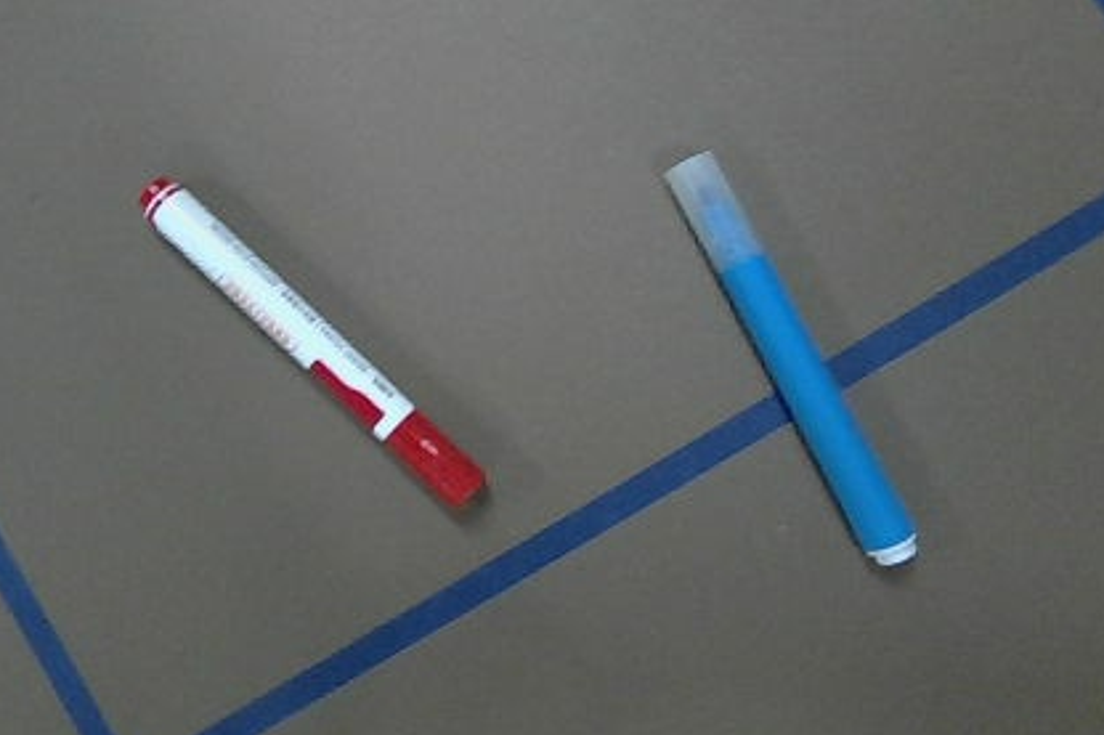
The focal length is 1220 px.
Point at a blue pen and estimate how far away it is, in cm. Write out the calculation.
Pixel: (800, 372)
Opposite edges: (686, 160), (901, 562)
Span in the image = sqrt((901 - 686)^2 + (562 - 160)^2) = 456 px
True span ≈ 13.4 cm
Depth = focal length * true span / span in the image = 1220 * 13.4 / 456 = 35.9 cm
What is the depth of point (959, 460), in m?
0.36
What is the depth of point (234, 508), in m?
0.40
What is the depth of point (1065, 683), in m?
0.35
